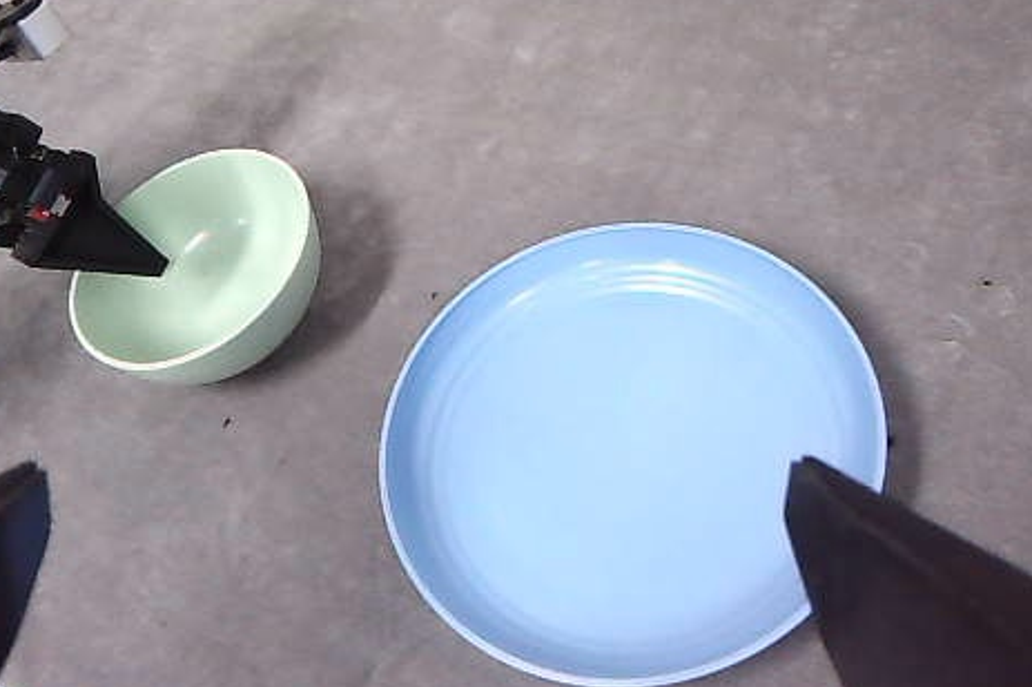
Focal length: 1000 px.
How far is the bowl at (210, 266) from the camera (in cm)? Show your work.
Actual size ≈ 13.6 cm
Opposite edges: (139, 376), (274, 157)
Size in pixels = √((274 - 139)² + (376 - 157)²) = 257 px
Depth = focal length · actual size / size in pixels = 1000 · 13.6 / 257 = 52.9 cm
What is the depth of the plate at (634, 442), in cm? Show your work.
Actual size ≈ 19.7 cm
Opposite edges: (503, 661), (752, 243)
Size in pixels = √((752 - 503)² + (661 - 243)²) = 487 px
Depth = focal length · actual size / size in pixels = 1000 · 19.7 / 487 = 40.5 cm
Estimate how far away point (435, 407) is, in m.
0.449
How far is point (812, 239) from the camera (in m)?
0.447
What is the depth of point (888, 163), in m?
0.455
